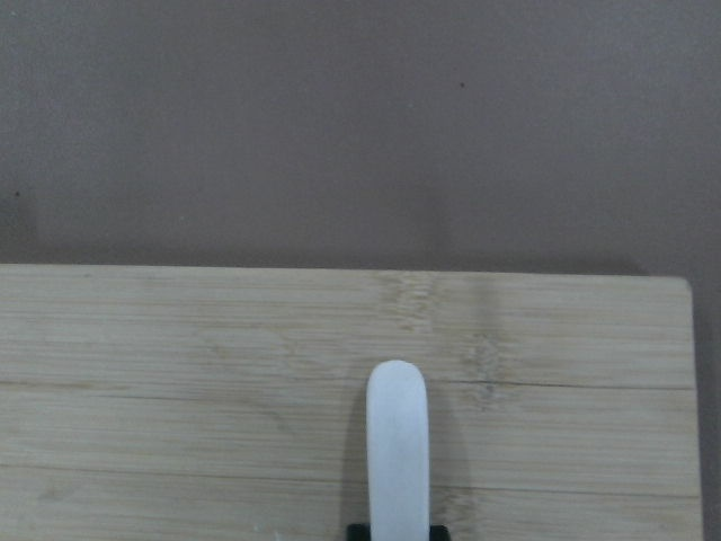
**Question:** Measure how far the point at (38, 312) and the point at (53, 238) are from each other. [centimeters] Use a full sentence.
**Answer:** The segment joining the point at (38, 312) and the point at (53, 238) has a length of 3.3 centimeters.

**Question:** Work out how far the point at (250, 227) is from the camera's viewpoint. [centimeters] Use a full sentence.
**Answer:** In camera coordinates, the point at (250, 227) has a depth of 18.3 centimeters.

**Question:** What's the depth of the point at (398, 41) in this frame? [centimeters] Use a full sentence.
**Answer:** The camera is separated from the point at (398, 41) by 19.0 centimeters.

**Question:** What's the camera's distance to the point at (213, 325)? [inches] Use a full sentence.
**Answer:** The camera sees the point at (213, 325) at a depth of 6.4 inches.

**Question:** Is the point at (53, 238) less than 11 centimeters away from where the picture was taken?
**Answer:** nope

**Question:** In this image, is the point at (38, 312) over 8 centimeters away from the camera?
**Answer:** yep

